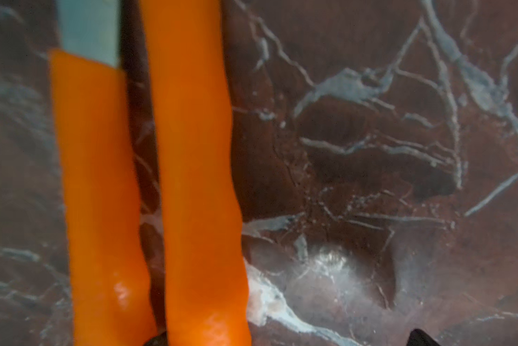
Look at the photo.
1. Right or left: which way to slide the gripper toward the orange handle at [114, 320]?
left
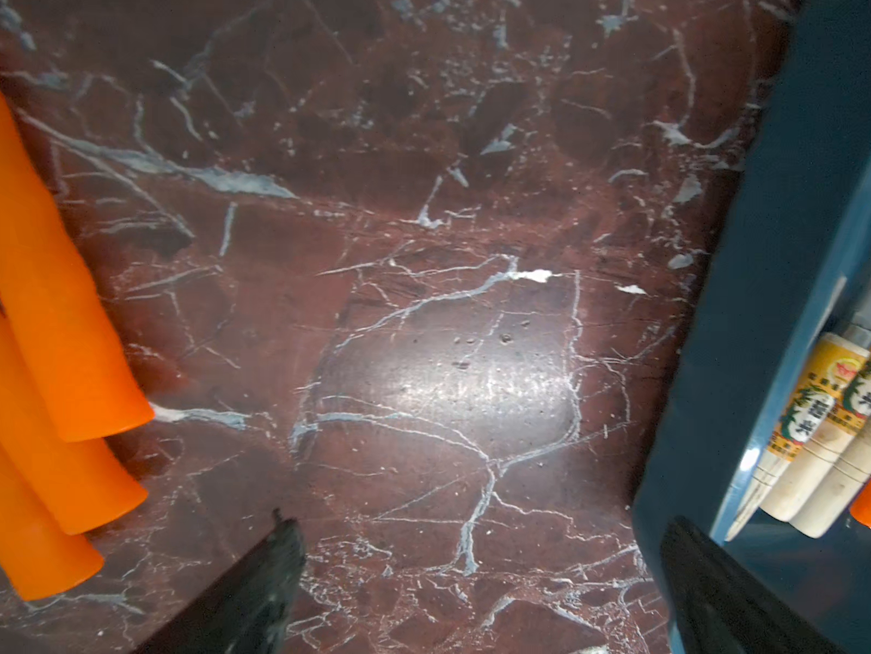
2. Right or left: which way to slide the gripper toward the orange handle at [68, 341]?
left
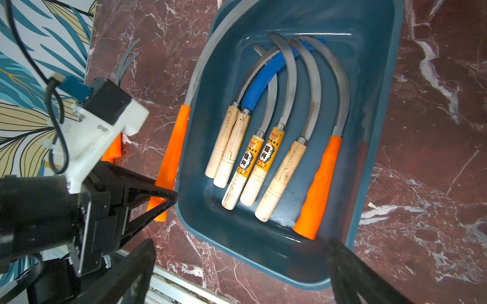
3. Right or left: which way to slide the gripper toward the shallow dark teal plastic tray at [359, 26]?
right
